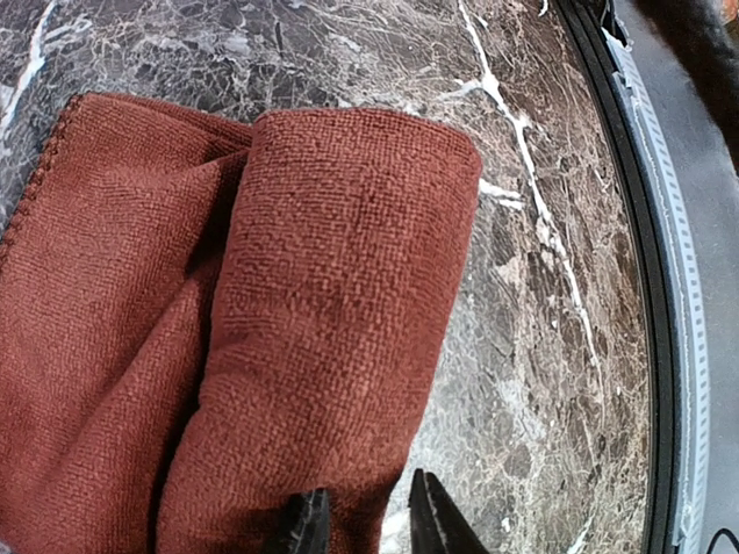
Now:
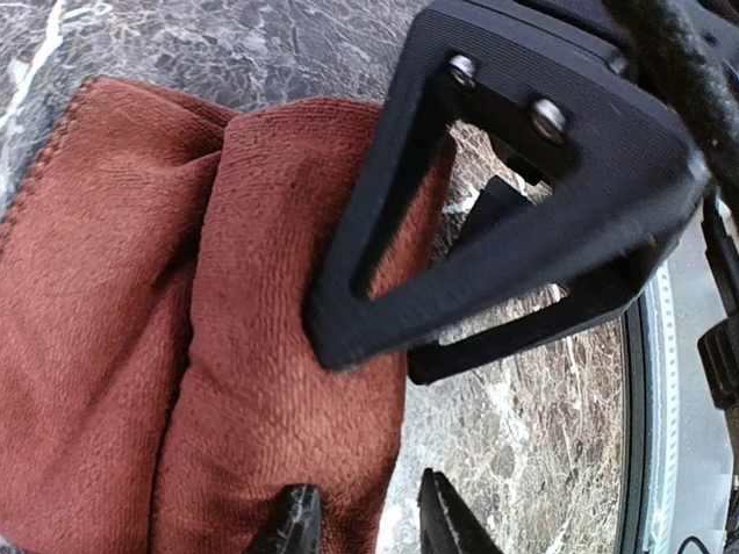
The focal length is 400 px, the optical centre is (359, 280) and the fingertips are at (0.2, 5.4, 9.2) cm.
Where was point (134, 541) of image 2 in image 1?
[118, 553]
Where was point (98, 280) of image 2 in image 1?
[89, 298]
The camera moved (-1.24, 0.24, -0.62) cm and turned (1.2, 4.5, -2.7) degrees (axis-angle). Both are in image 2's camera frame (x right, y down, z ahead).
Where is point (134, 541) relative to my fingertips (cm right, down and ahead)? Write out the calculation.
Match in image 1: (118, 553)
Lens distortion: too large to triangulate
Estimated depth ≈ 7.7 cm
Right of the camera ≈ -5.9 cm
Down from the camera ≈ 6.9 cm
From the fingertips = (right, down, depth) - fingertips = (-5.9, 6.9, 7.7) - (0.2, 5.4, 9.2) = (-6.1, 1.5, -1.5) cm
Would closing now pinch that exact spot? no
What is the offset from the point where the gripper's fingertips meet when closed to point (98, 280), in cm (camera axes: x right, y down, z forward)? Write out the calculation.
Match in image 1: (89, 298)
Lens distortion: too large to triangulate
Estimated depth ≈ 9.5 cm
Right of the camera ≈ -7.3 cm
Down from the camera ≈ 0.0 cm
From the fingertips = (right, down, depth) - fingertips = (-7.3, 0.0, 9.5) - (0.2, 5.4, 9.2) = (-7.5, -5.4, 0.3) cm
Would closing now pinch that exact spot? no
